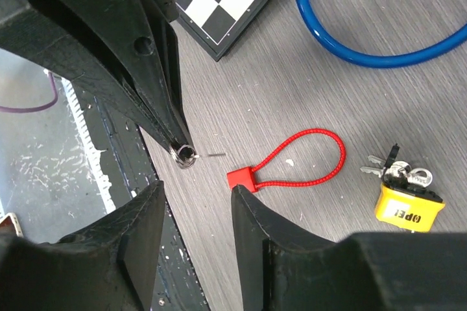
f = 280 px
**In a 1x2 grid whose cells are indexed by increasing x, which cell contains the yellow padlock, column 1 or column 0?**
column 1

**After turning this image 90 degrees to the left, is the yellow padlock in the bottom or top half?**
top

